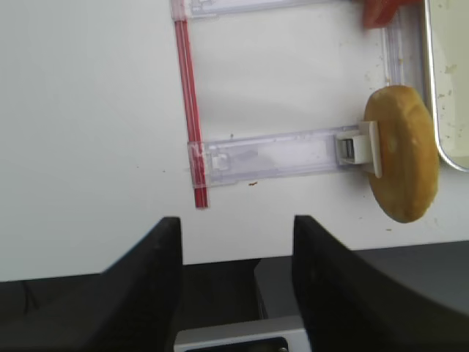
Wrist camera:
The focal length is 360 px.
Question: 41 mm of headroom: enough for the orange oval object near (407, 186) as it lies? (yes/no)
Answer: no

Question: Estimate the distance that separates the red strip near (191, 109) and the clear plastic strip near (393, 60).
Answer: ~167 mm

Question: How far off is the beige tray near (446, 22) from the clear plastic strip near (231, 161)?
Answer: ~203 mm

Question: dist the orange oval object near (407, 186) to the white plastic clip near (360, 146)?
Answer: ~48 mm

